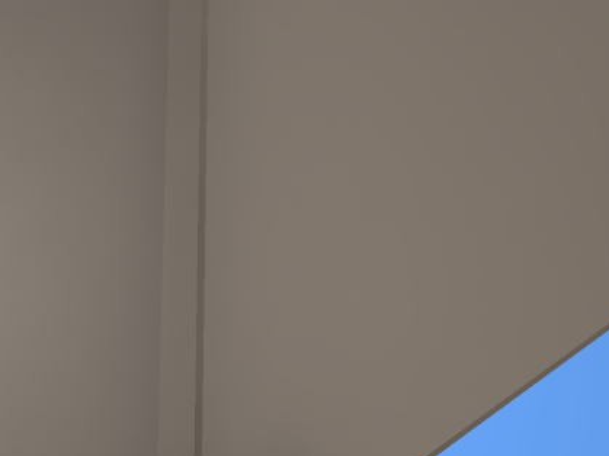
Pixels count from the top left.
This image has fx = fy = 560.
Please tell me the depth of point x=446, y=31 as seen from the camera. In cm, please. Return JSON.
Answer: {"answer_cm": 14.2}
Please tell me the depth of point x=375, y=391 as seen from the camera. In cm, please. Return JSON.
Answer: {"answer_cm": 12.6}
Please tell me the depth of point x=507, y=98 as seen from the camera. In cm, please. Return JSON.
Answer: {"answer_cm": 14.0}
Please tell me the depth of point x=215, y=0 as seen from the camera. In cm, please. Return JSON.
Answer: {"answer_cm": 14.0}
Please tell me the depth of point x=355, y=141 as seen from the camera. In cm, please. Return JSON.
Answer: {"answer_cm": 13.6}
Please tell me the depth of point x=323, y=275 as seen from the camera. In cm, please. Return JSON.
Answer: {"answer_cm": 13.0}
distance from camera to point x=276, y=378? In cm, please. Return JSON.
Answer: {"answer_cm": 12.6}
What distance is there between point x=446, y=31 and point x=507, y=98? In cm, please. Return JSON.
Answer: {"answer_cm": 2.3}
